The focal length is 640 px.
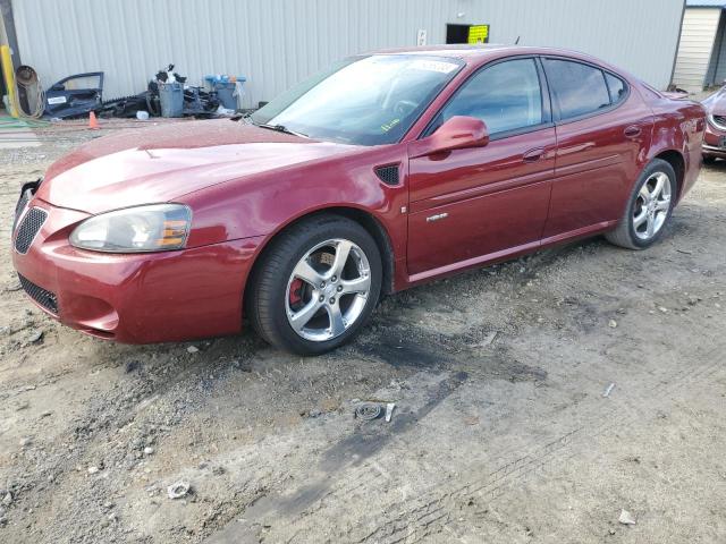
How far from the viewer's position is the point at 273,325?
10.1ft

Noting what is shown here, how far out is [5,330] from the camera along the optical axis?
3.50 m

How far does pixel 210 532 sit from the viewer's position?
7.25ft

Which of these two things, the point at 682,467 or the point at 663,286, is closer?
the point at 682,467

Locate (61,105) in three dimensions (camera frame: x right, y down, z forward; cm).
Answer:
(-523, -288, 1116)

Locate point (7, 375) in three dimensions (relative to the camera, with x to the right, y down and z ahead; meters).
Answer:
(-1.72, 0.50, 3.10)

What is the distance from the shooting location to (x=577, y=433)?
2.78m

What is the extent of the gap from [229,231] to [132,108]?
32.6 ft

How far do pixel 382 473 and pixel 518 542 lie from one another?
0.57 m

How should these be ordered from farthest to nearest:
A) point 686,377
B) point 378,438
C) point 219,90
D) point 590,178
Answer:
point 219,90, point 590,178, point 686,377, point 378,438

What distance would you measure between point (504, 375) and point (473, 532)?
1.12m

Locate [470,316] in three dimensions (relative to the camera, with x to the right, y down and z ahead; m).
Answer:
(0.65, 0.27, 3.88)

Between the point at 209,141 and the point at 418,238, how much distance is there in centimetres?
128

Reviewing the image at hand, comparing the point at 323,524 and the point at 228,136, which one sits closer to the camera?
the point at 323,524

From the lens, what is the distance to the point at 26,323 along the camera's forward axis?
3580 millimetres

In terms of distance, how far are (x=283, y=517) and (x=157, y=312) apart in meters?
1.07

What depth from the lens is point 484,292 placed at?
4238 millimetres

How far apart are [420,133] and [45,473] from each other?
7.83ft

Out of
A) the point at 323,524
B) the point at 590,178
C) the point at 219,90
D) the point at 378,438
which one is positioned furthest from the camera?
the point at 219,90

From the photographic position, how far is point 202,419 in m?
2.82

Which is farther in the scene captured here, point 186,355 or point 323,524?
point 186,355

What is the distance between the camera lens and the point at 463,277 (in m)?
4.48

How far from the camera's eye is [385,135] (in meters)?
3.47
